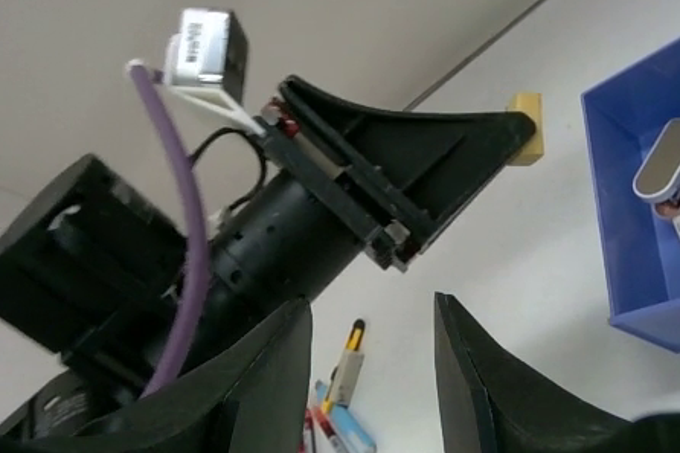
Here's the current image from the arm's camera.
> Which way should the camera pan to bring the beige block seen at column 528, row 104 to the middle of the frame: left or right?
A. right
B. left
A
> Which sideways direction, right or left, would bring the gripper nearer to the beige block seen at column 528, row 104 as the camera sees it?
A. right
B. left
A
